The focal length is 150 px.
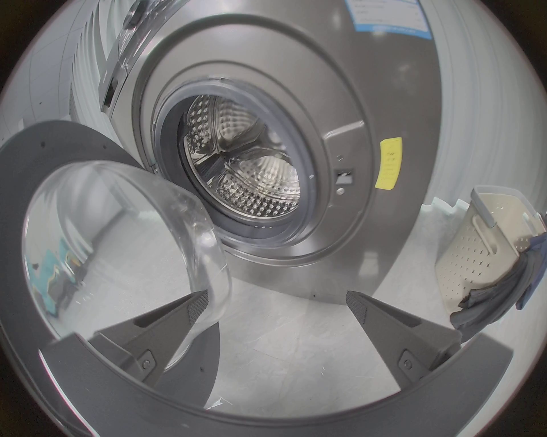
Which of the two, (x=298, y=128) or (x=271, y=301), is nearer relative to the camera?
(x=298, y=128)

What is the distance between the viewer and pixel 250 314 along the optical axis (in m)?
0.488

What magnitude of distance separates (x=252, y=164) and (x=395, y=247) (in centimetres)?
49.8

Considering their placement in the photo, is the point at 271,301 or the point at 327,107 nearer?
the point at 327,107

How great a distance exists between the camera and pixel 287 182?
48.0cm

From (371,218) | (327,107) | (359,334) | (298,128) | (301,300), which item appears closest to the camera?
(327,107)

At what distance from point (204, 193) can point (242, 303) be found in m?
0.437

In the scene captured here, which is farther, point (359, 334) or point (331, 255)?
point (359, 334)

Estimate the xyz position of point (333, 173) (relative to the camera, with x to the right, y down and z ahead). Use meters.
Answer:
(0.064, -0.048, 0.149)

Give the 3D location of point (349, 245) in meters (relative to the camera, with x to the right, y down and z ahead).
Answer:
(0.112, 0.041, 0.205)

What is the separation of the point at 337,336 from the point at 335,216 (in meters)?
0.418

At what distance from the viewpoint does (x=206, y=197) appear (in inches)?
14.35

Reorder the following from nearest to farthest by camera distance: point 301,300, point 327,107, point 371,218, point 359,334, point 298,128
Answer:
point 327,107 → point 298,128 → point 371,218 → point 359,334 → point 301,300

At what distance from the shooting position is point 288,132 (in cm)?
13.6

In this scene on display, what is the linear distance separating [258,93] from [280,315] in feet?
1.878

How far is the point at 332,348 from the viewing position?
13.12 inches

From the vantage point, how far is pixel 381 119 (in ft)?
0.302

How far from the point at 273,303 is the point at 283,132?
1.769ft

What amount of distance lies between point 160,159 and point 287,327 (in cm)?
57.5

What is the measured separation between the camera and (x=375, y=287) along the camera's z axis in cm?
26.0

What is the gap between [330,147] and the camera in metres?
0.131

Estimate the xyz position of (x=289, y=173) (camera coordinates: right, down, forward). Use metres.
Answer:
(0.052, -0.149, 0.475)

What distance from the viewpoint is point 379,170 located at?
12.1 centimetres
